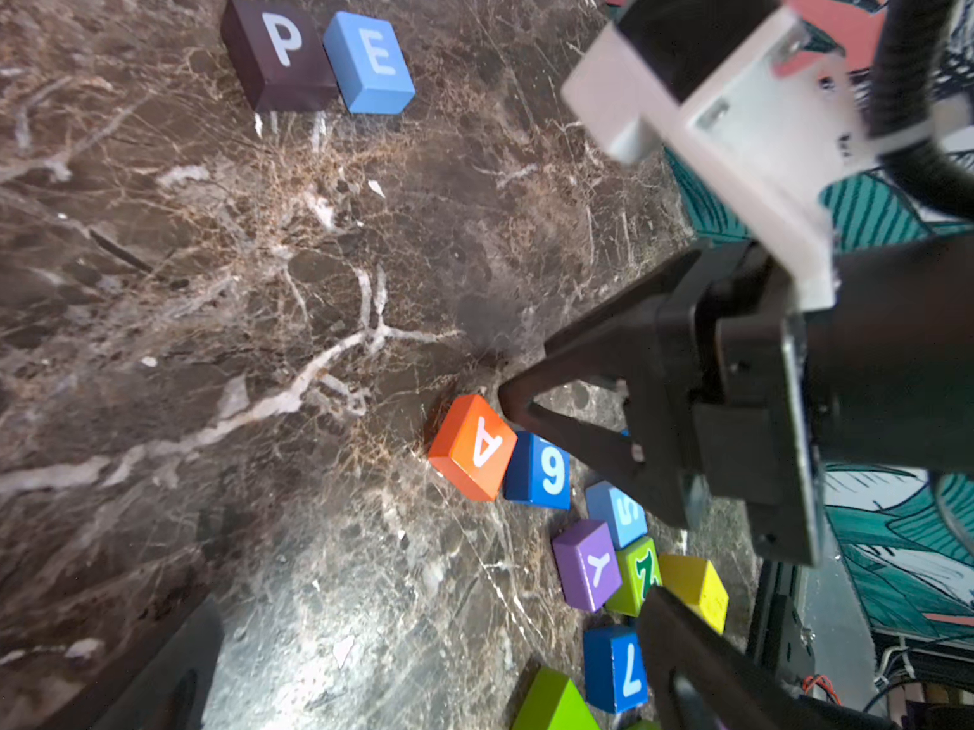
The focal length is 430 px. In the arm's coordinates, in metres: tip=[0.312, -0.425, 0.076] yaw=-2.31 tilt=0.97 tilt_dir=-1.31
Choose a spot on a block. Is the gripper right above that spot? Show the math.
Block: pixel (474, 441)
Where the gripper would land: (320, 579)
Error right in the image ≈ 0.054 m
Error up in the image ≈ 0.044 m
Image right, in the arm's axes = (cos(yaw), sin(yaw)) = (cos(-2.31), sin(-2.31)) = (-0.674, -0.739)
Image up, in the arm's axes = (-sin(yaw), cos(yaw)) = (0.739, -0.674)
Move = error right · image right + error up · image up = 0.054 · (-0.674, -0.739) + 0.044 · (0.739, -0.674) = (-0.004, -0.070) m
New position = tip + move = (0.312, -0.425) + (-0.004, -0.070) = (0.308, -0.495) m
Distance to move = √((-0.004)² + (-0.070)²) = 0.070 m
Lined up (within 0.02 m)? 0.070 ≥ 0.02, so no
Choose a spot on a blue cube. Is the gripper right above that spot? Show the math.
Blue cube: pixel (617, 684)
Where the gripper would land: (320, 579)
Error right in the image ≈ 0.143 m
Error up in the image ≈ -0.053 m
Image right, in the arm's axes = (cos(yaw), sin(yaw)) = (cos(-2.31), sin(-2.31)) = (-0.674, -0.739)
Image up, in the arm's axes = (-sin(yaw), cos(yaw)) = (0.739, -0.674)
Move = error right · image right + error up · image up = 0.143 · (-0.674, -0.739) + (-0.053) · (0.739, -0.674) = (-0.136, -0.070) m
New position = tip + move = (0.312, -0.425) + (-0.136, -0.070) = (0.176, -0.495) m
Distance to move = √((-0.136)² + (-0.070)²) = 0.153 m
Lined up (within 0.02 m)? 0.153 ≥ 0.02, so no
